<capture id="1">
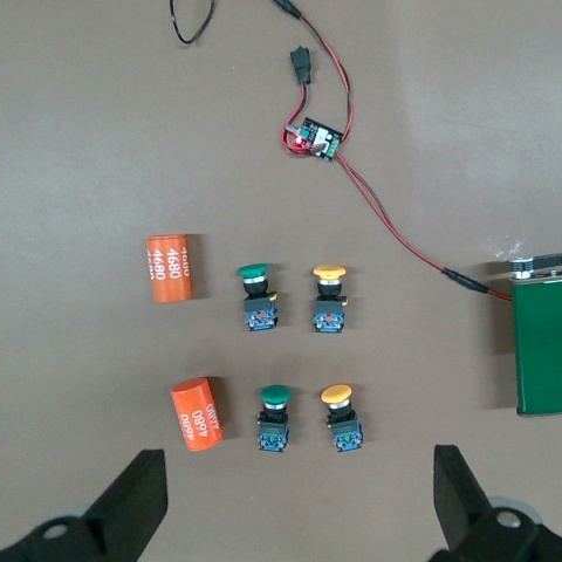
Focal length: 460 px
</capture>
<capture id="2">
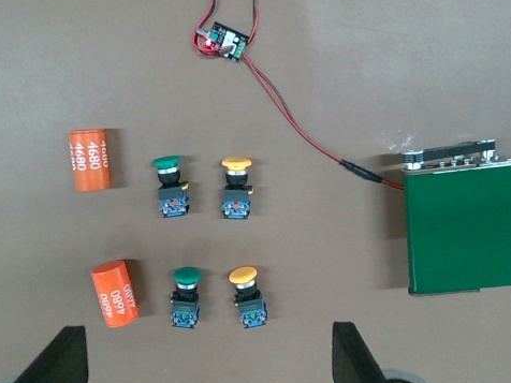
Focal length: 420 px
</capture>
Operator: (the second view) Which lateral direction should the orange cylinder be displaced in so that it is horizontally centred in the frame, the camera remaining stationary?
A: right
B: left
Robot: A: right
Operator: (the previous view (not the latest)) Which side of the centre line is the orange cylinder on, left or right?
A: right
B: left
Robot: B: left
